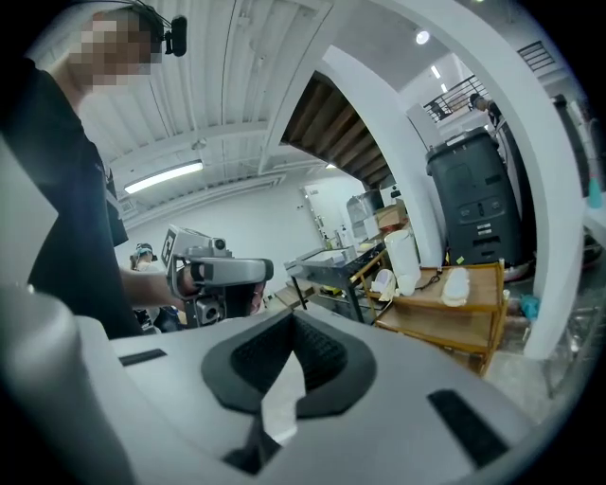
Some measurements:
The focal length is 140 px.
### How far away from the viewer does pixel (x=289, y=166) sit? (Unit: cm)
Its depth is about 301.4 centimetres.

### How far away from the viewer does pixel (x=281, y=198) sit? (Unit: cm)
Its depth is about 360.0 centimetres.

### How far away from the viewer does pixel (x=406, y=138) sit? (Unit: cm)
Its depth is about 101.8 centimetres.

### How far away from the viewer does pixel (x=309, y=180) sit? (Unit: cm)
Its depth is about 391.7 centimetres.

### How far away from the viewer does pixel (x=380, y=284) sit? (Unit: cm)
Its depth is about 71.3 centimetres.

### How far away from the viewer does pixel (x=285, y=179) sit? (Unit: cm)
Its depth is about 369.4 centimetres.

